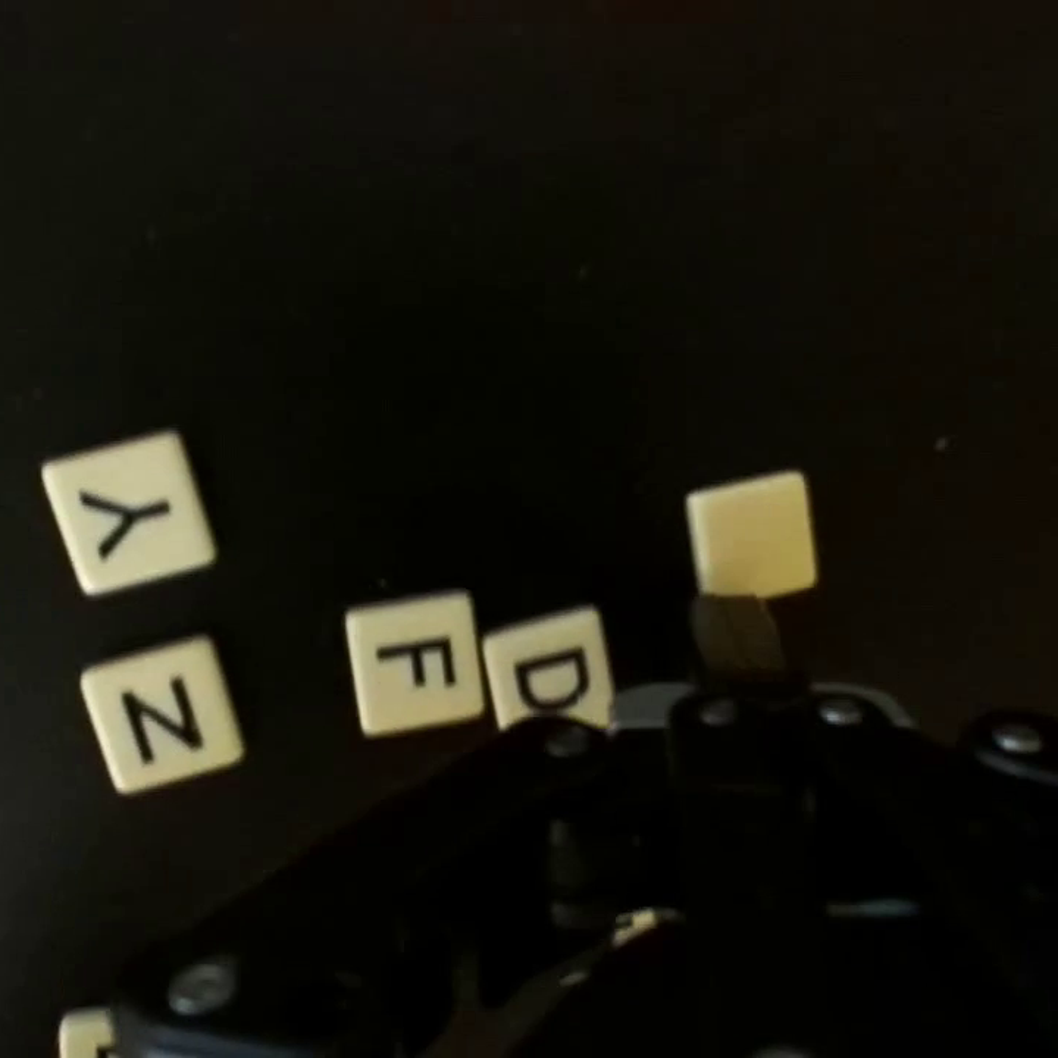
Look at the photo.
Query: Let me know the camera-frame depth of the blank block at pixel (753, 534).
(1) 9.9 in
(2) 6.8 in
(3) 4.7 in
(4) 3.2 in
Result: (2)
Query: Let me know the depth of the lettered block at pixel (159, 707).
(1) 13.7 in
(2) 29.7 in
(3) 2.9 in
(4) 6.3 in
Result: (4)
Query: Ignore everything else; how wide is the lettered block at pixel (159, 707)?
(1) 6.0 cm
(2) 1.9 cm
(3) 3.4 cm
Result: (2)
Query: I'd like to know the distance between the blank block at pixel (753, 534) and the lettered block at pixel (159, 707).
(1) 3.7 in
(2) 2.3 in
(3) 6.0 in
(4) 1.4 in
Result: (1)
